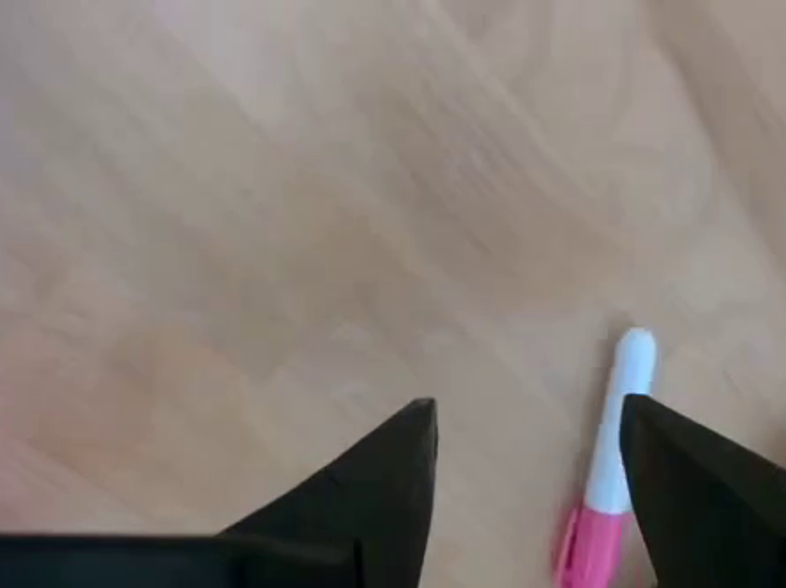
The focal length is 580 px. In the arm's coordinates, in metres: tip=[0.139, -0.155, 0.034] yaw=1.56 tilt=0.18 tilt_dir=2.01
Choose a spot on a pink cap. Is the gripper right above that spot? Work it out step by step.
Pink cap: at (592, 562)
Going straight down, the gripper lands at: (481, 344)
Gap right in the picture ≈ 0.034 m
Gap up in the picture ≈ -0.070 m
Picture right, in the arm's axes = (cos(yaw), sin(yaw)) = (cos(1.56), sin(1.56)) = (0.011, 1.000)
Picture up, in the arm's axes = (-sin(yaw), cos(yaw)) = (-1.000, 0.011)
Move = gap right * picture right + gap up * picture up = 0.034 * (0.011, 1.000) + (-0.070) * (-1.000, 0.011) = (0.070, 0.033) m
New position = tip + move = (0.139, -0.155) + (0.070, 0.033) = (0.209, -0.122) m
Distance to move = sqrt(0.070^2 + 0.033^2) = 0.077 m
Lined up (within 0.02 m)? 0.077 >= 0.02, so no
